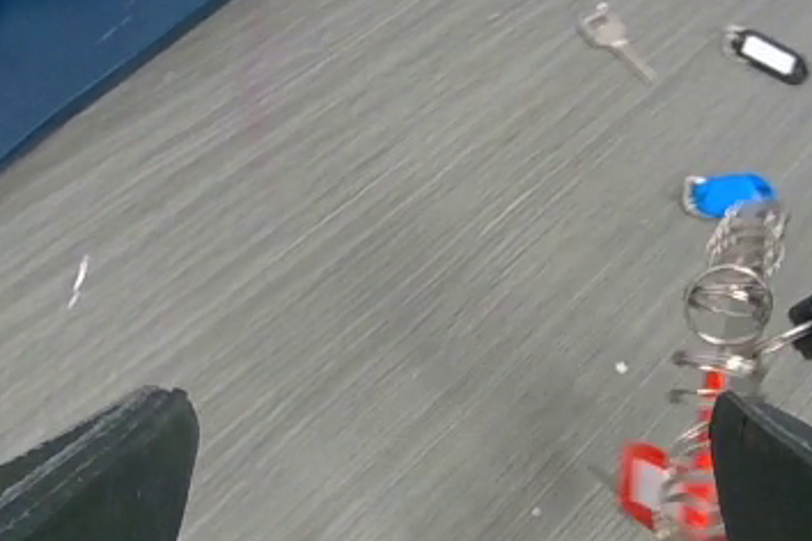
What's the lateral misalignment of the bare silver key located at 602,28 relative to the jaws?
Right by 7.9 cm.

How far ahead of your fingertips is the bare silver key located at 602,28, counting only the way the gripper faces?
About 34.9 cm.

